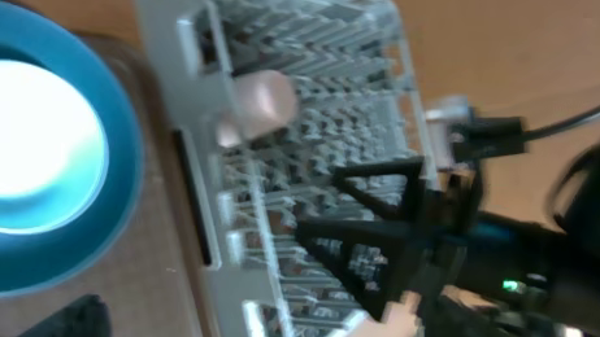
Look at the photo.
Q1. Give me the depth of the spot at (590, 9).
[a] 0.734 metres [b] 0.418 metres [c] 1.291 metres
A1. [a]

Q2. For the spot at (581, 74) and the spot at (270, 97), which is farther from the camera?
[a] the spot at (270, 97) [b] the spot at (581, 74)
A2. [b]

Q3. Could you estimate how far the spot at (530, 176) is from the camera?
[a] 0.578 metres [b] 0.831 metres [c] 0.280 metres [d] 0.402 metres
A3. [b]

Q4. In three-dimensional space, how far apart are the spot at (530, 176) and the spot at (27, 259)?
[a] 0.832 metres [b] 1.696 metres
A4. [a]

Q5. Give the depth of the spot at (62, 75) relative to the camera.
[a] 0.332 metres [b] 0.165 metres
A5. [a]

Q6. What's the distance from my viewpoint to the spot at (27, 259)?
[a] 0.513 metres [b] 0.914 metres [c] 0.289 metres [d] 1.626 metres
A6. [c]

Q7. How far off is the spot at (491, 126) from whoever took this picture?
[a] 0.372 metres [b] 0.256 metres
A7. [b]

